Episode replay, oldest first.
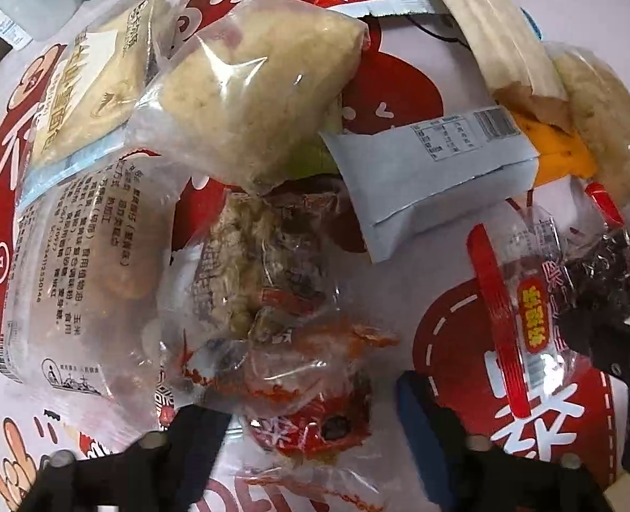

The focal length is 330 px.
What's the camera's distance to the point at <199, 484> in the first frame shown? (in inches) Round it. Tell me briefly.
3 inches or so.

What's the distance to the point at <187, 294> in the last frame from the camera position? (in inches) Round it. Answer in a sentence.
The depth is 4 inches.

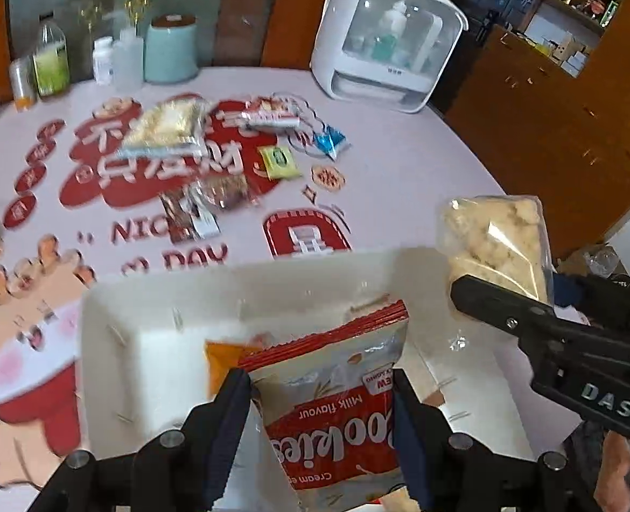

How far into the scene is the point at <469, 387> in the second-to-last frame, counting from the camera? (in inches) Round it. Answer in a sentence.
Its depth is about 5 inches.

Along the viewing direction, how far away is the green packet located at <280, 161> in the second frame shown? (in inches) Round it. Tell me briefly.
Depth: 17 inches.

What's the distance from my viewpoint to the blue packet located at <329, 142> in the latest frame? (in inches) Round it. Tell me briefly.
19 inches, roughly.

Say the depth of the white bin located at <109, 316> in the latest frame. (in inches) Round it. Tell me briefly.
Estimated at 9 inches.

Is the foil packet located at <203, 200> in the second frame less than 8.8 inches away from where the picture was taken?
no

